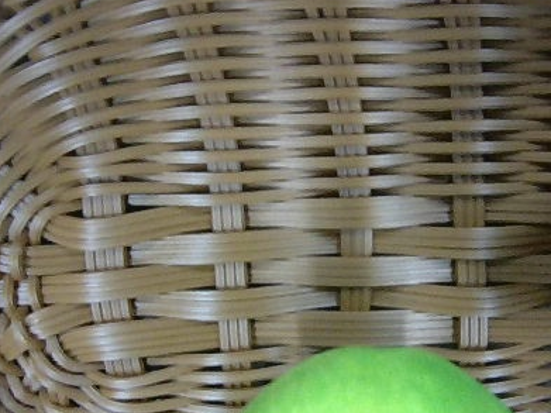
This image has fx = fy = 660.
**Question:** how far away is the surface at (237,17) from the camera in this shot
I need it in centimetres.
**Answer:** The camera is separated from the surface at (237,17) by 17 centimetres.

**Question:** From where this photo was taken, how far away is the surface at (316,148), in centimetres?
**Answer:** The distance from the camera to the surface at (316,148) is 18 centimetres.

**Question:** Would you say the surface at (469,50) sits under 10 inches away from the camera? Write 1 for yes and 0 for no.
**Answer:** 1

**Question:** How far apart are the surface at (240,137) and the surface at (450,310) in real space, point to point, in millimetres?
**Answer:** A straight line from the surface at (240,137) to the surface at (450,310) would be 76 millimetres long.

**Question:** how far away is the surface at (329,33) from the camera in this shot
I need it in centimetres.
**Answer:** The surface at (329,33) lies at roughly 17 centimetres from the camera.

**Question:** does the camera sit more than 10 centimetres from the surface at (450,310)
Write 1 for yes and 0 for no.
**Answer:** 1

